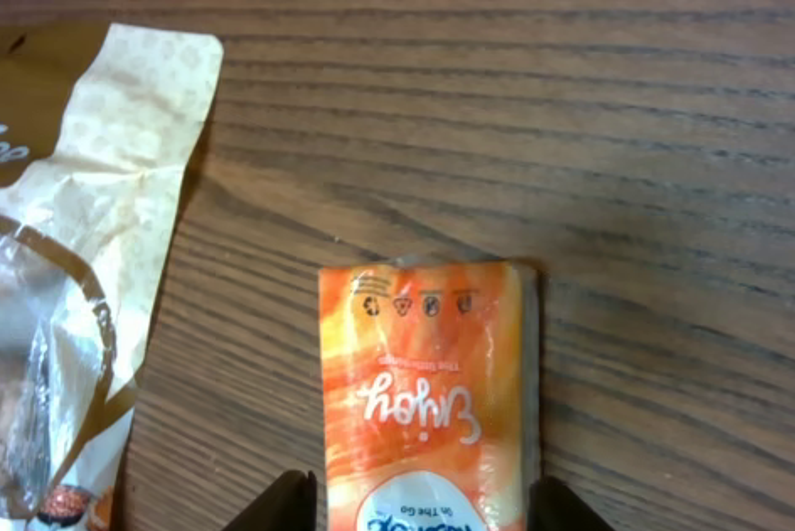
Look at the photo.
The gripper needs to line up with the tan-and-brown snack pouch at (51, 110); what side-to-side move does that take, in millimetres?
118 millimetres left.
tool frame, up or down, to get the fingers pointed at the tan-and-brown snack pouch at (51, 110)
Up.
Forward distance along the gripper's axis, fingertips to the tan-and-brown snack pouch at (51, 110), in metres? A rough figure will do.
About 0.11 metres.
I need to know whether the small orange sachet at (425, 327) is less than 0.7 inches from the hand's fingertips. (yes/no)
No.
